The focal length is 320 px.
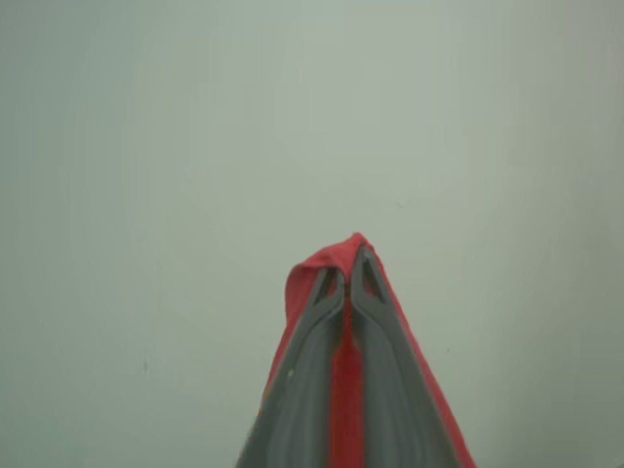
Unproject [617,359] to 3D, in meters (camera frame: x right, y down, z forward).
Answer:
(0.890, 0.365, 0.782)

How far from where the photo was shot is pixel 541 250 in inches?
26.63

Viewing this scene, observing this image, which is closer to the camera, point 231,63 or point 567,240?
point 231,63

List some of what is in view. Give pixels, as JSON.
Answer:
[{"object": "red cloth", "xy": [344, 257]}]

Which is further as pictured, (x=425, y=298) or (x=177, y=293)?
(x=425, y=298)

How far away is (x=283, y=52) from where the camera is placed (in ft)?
1.681

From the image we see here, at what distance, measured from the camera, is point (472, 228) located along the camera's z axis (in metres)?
0.613

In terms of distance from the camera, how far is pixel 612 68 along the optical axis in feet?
2.202

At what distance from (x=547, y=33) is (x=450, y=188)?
1.393 ft

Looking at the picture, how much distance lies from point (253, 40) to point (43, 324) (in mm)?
513

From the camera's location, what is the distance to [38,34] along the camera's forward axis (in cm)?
44.3

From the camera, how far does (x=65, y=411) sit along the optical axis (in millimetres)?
446

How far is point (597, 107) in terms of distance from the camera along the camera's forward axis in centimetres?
66.6

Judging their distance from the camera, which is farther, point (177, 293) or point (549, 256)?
point (549, 256)

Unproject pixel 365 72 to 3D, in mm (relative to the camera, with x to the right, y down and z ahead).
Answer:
(93, -280, 543)

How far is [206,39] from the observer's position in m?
0.492

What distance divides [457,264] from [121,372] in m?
0.624

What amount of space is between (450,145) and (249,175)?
0.383 meters
